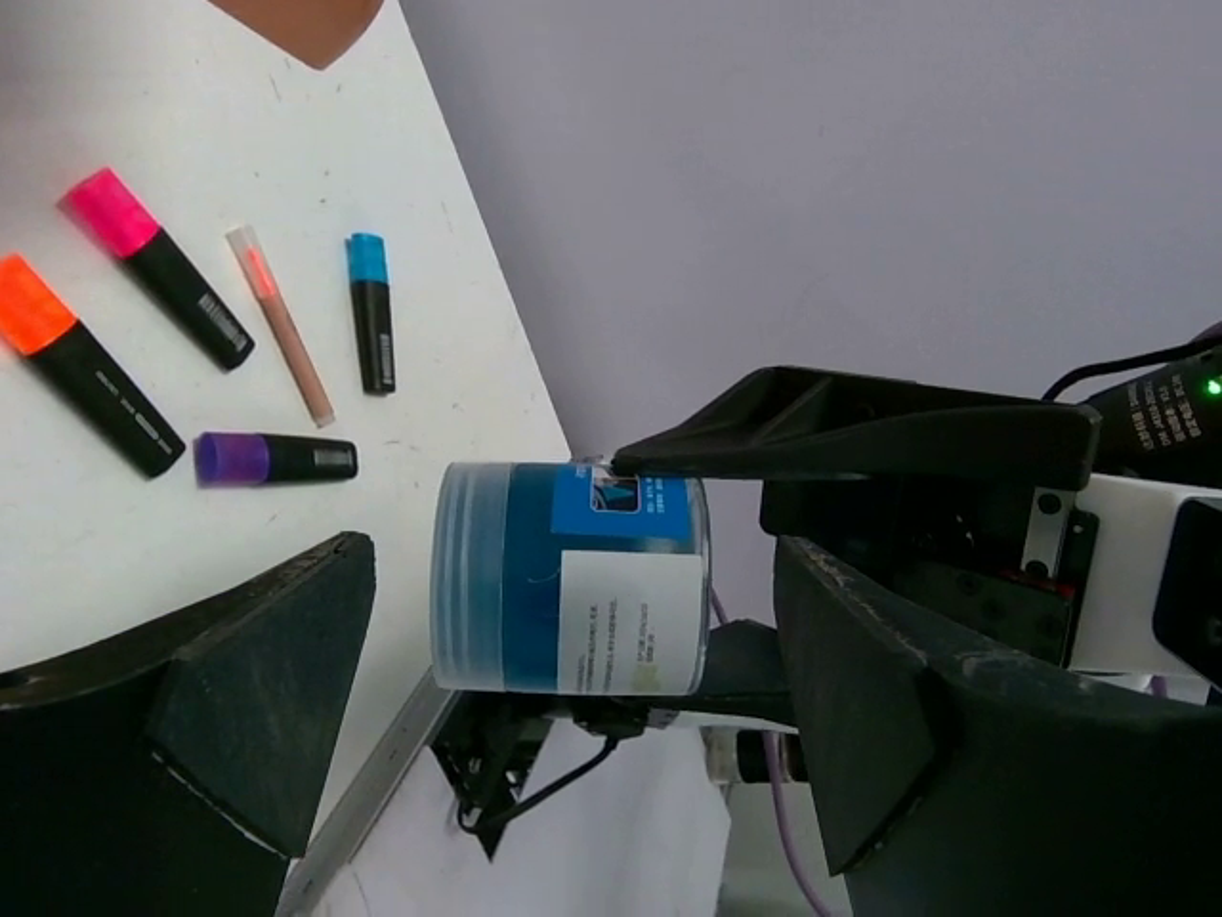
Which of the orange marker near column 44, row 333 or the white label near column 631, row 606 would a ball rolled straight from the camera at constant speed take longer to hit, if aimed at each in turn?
The orange marker.
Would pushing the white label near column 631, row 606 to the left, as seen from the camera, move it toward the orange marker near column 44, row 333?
Yes.
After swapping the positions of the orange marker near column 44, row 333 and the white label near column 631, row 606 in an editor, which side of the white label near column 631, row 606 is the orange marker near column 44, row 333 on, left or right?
Right.
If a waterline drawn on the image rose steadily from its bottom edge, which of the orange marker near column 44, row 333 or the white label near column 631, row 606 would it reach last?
The orange marker.
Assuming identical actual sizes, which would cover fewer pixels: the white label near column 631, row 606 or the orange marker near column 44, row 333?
The orange marker.
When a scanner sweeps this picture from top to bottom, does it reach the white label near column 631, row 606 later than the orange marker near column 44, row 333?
Yes.
